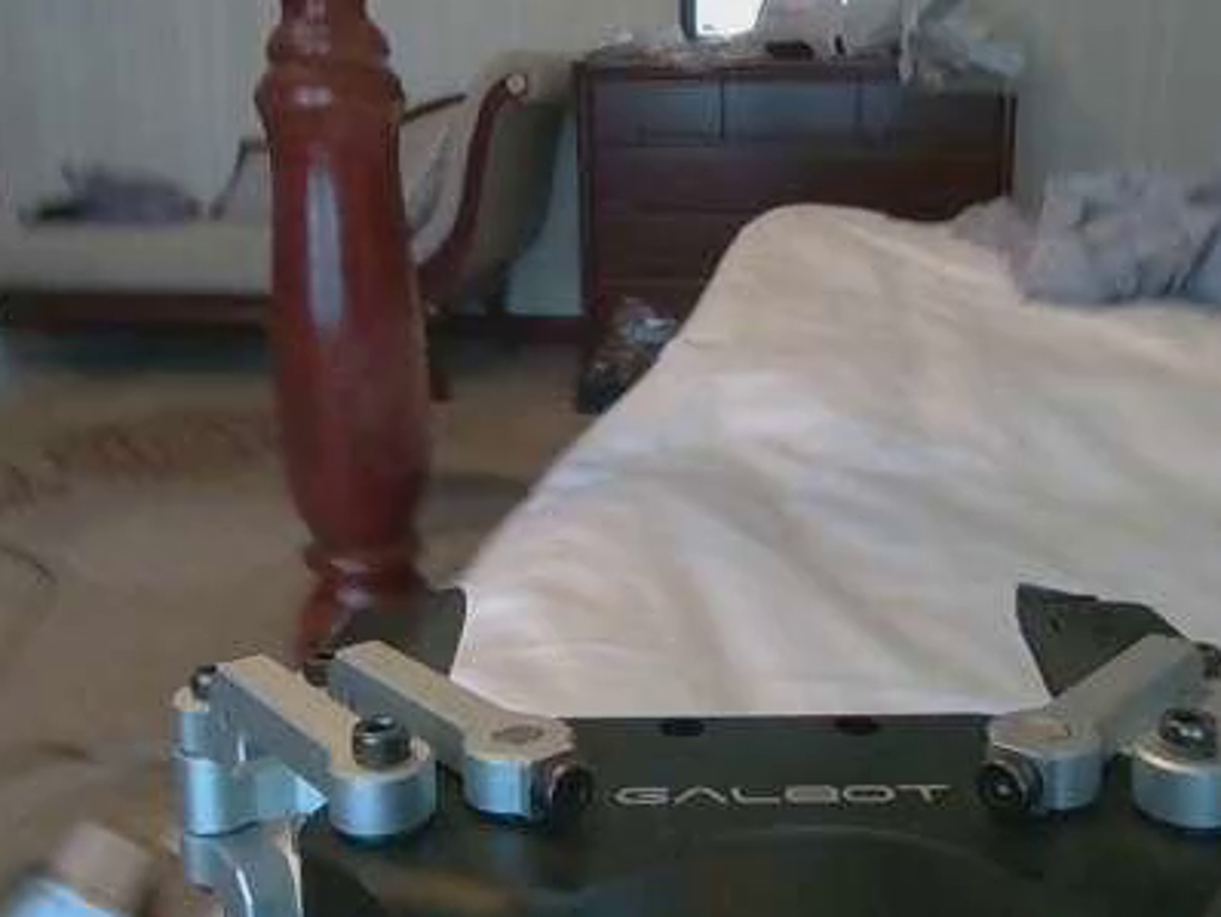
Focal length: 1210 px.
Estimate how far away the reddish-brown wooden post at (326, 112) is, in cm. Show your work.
Physical size ≈ 8.2 cm
Opposite edges: (261, 117), (401, 107)
Size in pixels = √((401 - 261)² + (117 - 107)²) = 140 px
Distance = focal length · physical size / size in pixels = 1210 · 8.2 / 140 = 70.9 cm
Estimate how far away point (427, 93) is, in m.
3.740
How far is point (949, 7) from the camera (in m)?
3.090
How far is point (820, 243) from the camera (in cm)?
149.7
